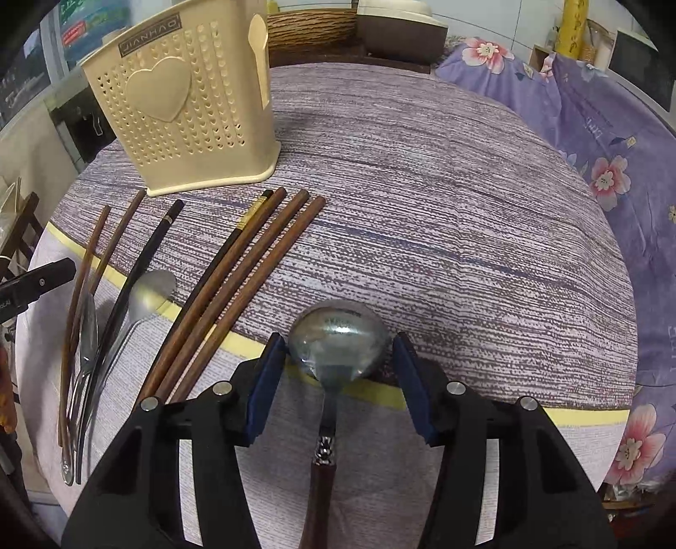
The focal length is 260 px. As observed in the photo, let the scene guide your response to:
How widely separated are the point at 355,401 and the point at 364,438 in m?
0.02

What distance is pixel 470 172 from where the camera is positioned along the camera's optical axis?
20.2cm

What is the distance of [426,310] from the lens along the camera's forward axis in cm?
13.6

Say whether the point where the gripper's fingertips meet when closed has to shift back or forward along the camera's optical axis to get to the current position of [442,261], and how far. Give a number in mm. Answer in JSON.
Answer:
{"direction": "forward", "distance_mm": 22}

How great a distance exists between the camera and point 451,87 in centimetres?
34.2

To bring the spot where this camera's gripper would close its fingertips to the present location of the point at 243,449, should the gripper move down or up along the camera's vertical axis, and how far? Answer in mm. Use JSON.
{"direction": "down", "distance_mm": 48}

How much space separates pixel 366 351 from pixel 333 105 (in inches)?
11.53

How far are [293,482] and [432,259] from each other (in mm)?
145

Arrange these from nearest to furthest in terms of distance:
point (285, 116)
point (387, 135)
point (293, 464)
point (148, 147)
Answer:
point (293, 464), point (148, 147), point (387, 135), point (285, 116)

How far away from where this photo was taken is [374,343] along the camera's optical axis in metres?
0.11

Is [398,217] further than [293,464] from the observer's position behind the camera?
Yes

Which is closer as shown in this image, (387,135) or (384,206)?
(384,206)

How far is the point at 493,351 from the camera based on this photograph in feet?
0.39

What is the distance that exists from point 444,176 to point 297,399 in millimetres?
198

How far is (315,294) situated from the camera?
141mm

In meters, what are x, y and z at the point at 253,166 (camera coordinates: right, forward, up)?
(-0.067, 0.184, 0.083)

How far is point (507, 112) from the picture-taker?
0.29m

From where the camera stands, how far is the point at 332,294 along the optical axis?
0.14 m

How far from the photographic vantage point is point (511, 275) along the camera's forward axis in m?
0.14

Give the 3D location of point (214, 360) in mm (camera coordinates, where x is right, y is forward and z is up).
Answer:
(-66, 121, -47)

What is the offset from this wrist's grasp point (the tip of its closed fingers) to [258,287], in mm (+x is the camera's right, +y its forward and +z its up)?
(-47, 13, 28)

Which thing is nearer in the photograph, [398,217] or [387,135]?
[398,217]

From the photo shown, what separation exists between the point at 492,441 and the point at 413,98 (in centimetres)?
39.2

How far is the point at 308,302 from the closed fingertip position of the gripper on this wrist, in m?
0.03

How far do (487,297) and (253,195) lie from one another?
0.18m

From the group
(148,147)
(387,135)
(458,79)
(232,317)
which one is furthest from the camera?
(458,79)

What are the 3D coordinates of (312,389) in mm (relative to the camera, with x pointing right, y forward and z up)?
(-13, 115, -56)
